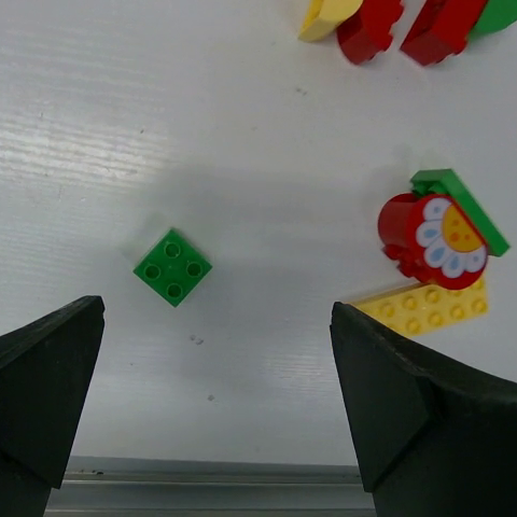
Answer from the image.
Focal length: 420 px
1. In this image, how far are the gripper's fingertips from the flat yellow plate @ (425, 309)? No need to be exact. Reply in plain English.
181 millimetres, roughly.
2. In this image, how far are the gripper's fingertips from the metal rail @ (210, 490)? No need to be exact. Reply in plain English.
195 millimetres, roughly.
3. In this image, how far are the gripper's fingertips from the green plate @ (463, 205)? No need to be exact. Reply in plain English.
173 millimetres, roughly.
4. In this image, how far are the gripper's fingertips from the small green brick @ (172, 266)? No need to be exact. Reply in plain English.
88 millimetres, roughly.
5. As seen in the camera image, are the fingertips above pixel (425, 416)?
Yes.
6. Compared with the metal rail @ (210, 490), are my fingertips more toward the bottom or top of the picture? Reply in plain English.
The fingertips are closer to the top edge than the metal rail @ (210, 490).
